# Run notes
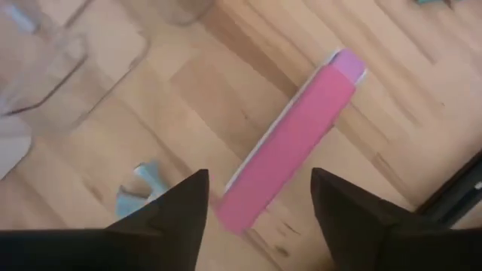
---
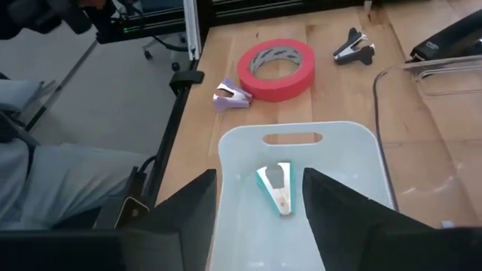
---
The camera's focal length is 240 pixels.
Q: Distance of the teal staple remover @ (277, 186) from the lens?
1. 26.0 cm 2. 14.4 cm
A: 1
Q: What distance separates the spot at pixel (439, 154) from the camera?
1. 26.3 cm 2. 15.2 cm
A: 1
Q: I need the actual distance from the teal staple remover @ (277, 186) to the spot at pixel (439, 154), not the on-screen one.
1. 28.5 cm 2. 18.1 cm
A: 2
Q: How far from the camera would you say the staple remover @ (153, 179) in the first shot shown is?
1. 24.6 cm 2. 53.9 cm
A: 1
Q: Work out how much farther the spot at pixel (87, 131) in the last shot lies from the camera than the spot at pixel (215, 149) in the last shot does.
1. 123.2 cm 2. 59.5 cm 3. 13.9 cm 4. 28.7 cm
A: 1
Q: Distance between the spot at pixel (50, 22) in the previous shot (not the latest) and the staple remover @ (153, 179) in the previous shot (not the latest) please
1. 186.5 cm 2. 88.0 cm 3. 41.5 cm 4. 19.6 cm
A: 4
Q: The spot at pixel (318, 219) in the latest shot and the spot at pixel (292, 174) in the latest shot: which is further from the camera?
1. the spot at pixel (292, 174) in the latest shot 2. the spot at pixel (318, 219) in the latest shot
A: 1
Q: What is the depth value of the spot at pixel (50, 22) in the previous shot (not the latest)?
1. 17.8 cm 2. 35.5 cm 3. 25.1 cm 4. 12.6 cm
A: 3
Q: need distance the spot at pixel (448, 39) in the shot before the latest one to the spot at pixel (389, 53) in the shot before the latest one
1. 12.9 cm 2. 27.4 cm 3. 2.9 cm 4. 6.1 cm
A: 4
